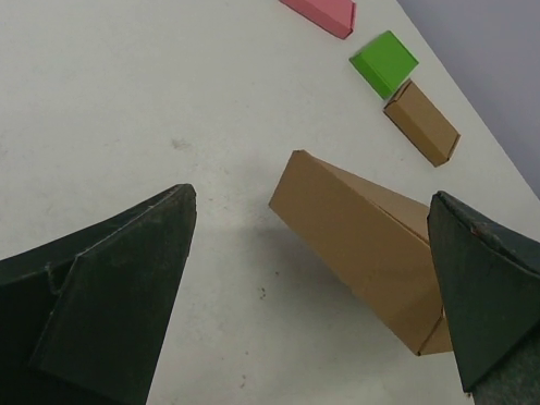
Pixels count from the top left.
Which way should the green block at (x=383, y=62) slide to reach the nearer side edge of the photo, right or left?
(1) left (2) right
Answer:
2
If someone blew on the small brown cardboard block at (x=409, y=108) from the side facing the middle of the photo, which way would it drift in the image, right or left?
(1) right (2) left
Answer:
1
